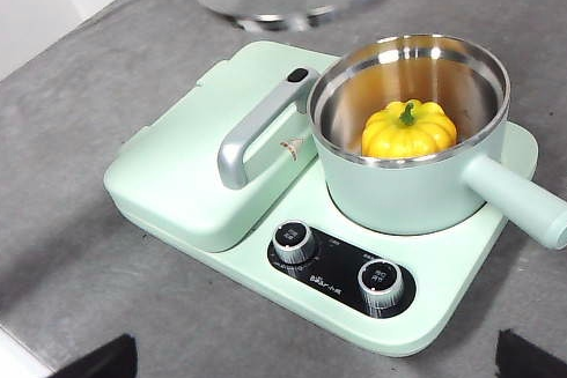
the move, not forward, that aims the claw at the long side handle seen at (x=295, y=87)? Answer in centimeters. Left: 1.8 centimetres, then up: 1.8 centimetres.
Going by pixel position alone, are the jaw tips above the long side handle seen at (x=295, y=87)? No.
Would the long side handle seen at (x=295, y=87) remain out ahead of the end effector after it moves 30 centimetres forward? Yes.
